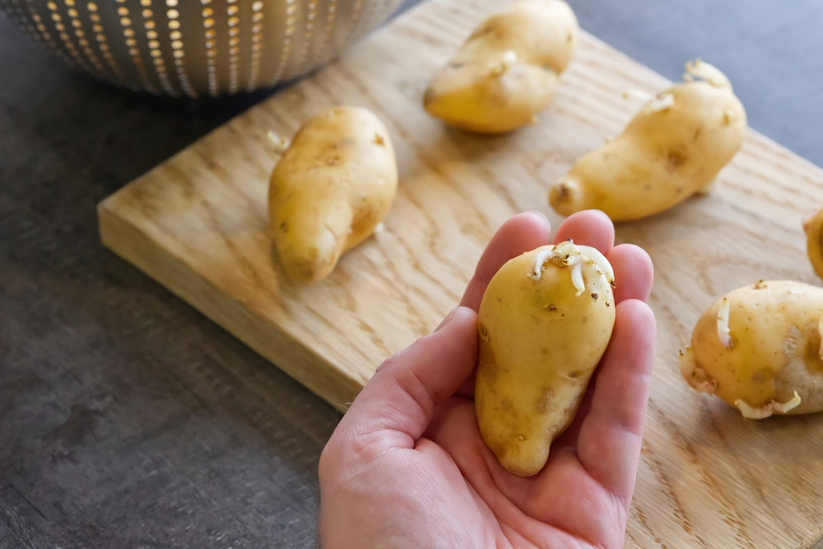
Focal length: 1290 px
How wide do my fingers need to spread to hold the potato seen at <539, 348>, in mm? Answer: 38 millimetres
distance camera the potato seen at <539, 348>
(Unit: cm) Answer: Its depth is about 40.4 centimetres.
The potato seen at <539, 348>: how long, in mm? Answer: About 74 millimetres.
